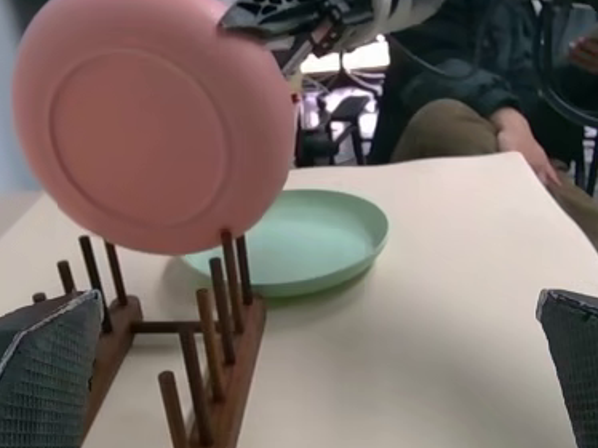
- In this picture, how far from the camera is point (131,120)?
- 37.5 cm
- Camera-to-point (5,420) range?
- 6.6 cm
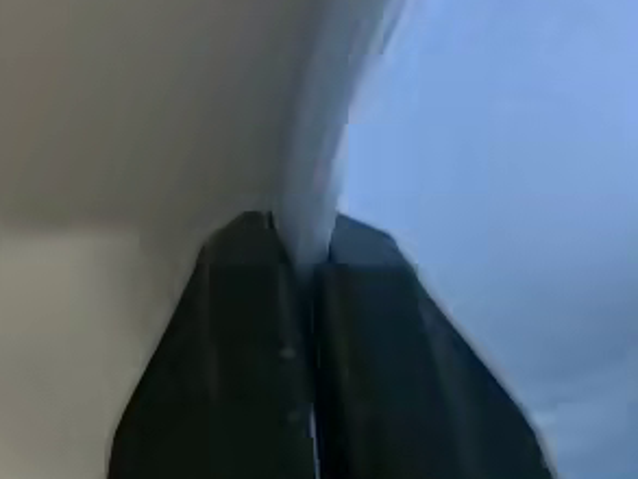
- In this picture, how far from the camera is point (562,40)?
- 10.8 cm
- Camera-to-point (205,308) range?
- 7.4 cm
